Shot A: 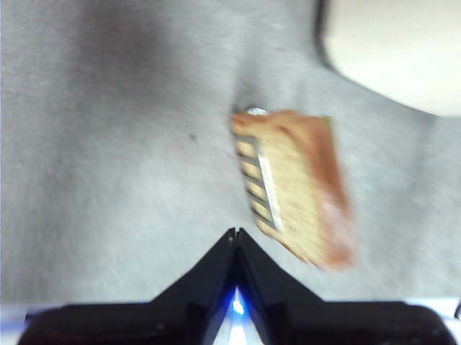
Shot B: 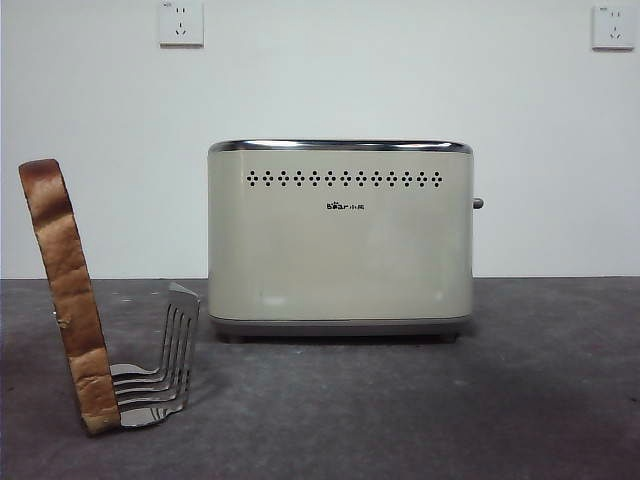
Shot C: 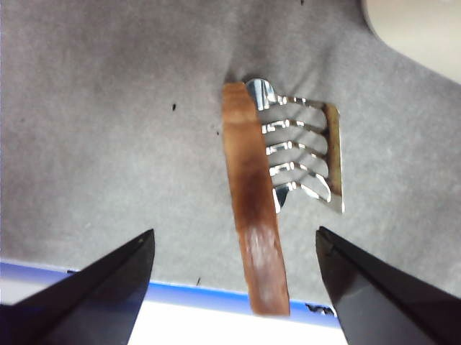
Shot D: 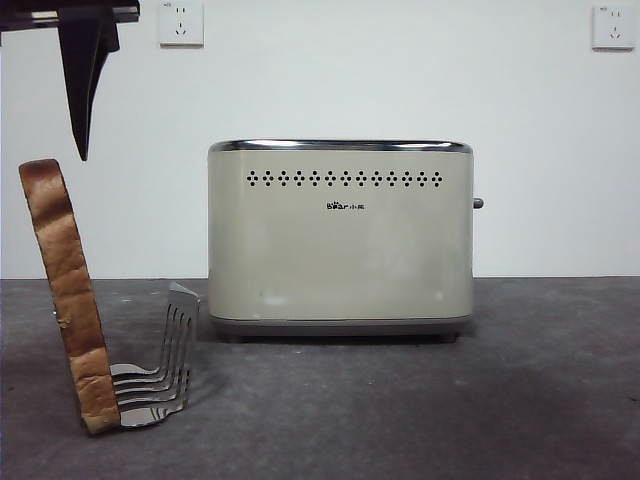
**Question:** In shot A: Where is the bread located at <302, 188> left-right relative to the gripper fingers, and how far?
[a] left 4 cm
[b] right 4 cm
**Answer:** [b]

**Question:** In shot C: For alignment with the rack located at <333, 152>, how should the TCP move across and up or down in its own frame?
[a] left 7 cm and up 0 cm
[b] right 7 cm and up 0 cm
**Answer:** [b]

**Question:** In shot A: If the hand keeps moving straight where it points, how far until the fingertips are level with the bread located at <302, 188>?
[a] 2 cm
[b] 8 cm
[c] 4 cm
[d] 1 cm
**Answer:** [b]

